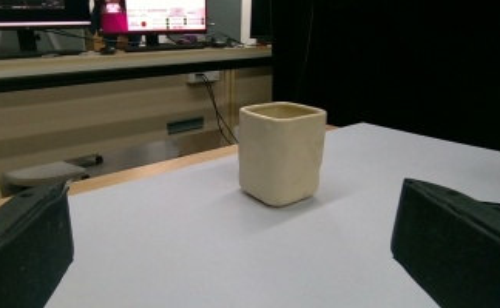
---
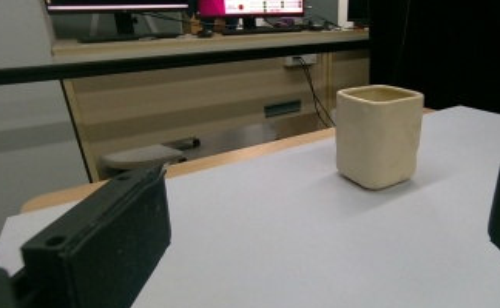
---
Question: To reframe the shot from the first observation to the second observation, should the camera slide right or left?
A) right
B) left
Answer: B

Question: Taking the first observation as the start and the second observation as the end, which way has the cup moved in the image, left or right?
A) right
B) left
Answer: A

